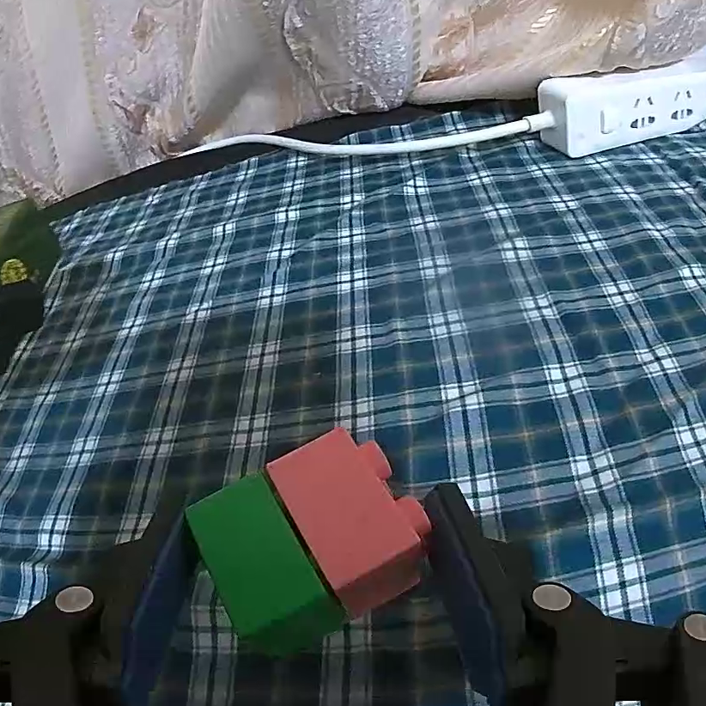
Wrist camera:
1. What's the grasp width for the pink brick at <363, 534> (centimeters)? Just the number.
2.0
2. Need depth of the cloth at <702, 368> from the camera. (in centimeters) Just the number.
15.5
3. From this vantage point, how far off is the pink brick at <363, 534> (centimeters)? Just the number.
9.7
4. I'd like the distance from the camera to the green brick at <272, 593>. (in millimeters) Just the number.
92
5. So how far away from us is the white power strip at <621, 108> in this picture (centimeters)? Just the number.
26.2
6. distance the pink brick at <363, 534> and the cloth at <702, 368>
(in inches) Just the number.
5.8
